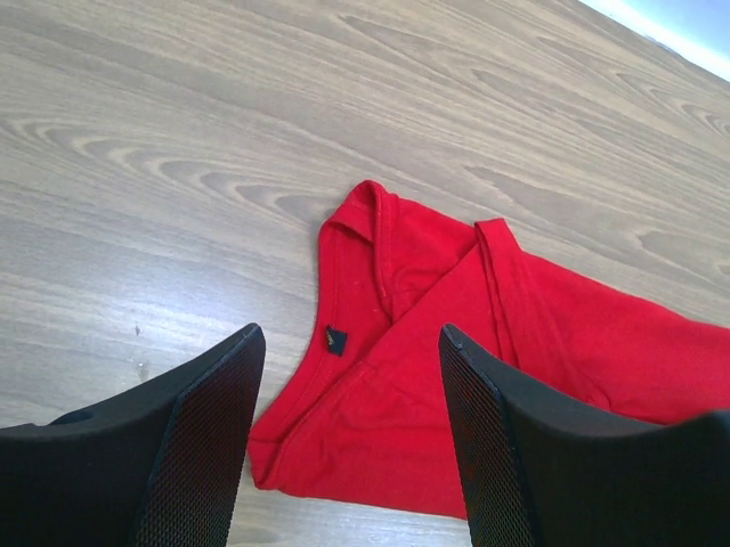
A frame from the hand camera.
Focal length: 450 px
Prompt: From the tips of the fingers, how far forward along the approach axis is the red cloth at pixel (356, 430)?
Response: Roughly 30 millimetres

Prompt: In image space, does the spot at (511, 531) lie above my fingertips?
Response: No

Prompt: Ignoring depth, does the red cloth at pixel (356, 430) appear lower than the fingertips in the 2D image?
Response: Yes

